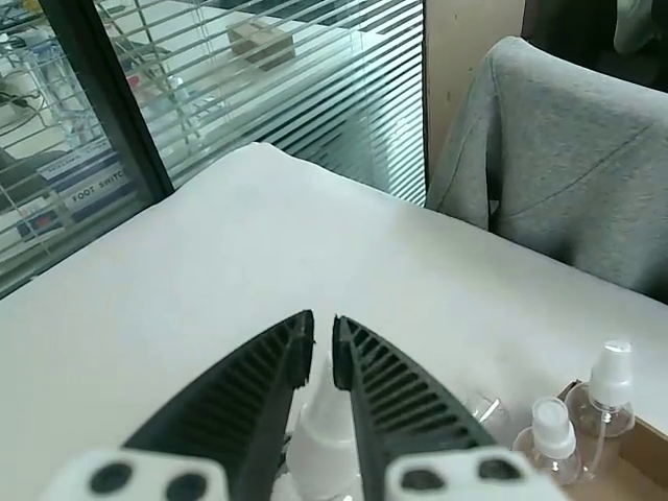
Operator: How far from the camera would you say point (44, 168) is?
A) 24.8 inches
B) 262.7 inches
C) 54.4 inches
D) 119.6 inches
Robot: A
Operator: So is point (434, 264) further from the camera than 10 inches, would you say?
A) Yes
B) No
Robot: A
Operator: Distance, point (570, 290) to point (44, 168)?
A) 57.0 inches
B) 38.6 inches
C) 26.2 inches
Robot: C
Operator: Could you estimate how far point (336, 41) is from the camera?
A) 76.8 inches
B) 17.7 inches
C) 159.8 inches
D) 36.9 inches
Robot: D
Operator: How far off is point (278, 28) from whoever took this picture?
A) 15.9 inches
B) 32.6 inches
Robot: B
